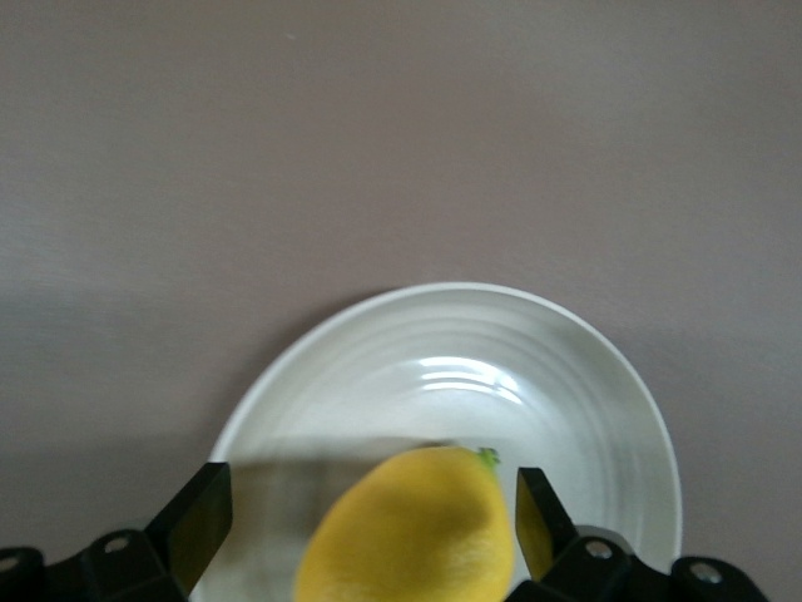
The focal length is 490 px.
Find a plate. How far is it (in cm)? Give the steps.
Pixel: (471, 364)
Opposite edges: (211, 455), (661, 417)
Span in the image = sqrt((661 - 211)^2 + (455 - 417)^2) = 452 px
Real span ≈ 17.8 cm
Depth = focal length * real span / span in the image = 490 * 17.8 / 452 = 19.3 cm
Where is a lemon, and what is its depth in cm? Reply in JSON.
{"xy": [419, 533], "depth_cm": 14.3}
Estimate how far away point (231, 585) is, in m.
0.171
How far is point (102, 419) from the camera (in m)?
0.179
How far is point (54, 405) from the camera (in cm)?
17.6
